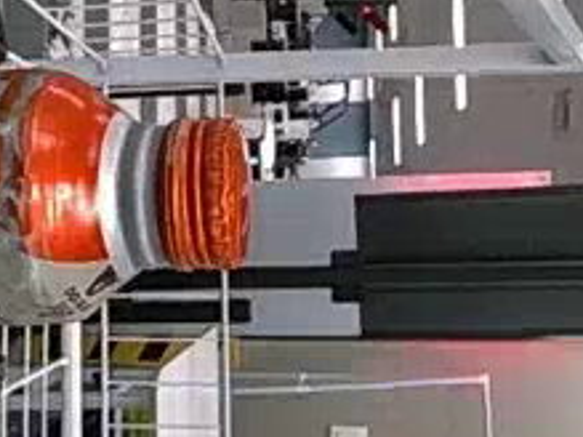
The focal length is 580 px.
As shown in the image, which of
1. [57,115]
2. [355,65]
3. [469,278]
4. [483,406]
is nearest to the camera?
[57,115]

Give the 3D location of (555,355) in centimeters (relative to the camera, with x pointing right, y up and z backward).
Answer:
(82.4, -43.3, -191.1)

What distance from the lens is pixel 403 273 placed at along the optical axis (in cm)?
123.5

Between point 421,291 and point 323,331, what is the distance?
0.75 metres

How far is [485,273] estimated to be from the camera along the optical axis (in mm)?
1238

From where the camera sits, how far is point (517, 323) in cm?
128.6

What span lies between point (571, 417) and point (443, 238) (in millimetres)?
982

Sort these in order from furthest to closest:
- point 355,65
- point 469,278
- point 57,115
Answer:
point 469,278 > point 355,65 > point 57,115

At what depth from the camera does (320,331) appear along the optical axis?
1957mm

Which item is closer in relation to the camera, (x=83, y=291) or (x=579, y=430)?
(x=83, y=291)

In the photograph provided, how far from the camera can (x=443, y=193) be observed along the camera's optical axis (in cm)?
134.9

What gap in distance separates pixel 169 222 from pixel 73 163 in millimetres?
25

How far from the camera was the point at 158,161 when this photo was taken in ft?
0.43

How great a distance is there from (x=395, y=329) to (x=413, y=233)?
0.730 ft

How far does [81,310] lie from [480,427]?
1983 millimetres

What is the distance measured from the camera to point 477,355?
193.6 centimetres

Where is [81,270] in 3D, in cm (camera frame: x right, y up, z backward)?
(-4.7, -1.2, -12.5)

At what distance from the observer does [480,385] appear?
6.248 ft

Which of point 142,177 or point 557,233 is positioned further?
point 557,233

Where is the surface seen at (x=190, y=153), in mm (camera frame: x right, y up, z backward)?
(-23, 15, -131)

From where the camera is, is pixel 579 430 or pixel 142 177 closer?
pixel 142 177

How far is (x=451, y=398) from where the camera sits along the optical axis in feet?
6.30

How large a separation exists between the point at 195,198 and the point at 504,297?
4.144 ft
